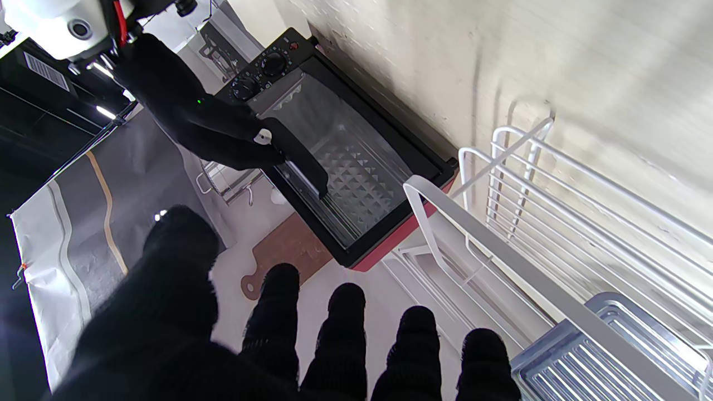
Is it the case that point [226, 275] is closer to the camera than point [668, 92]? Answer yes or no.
No.
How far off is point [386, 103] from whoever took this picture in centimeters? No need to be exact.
44 cm.
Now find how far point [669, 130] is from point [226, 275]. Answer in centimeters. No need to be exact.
77 cm.
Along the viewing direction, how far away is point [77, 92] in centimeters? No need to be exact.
336 cm.
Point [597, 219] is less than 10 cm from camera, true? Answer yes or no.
No.
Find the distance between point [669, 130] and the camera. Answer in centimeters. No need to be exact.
15 cm.
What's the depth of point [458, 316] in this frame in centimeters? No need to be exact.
60 cm.
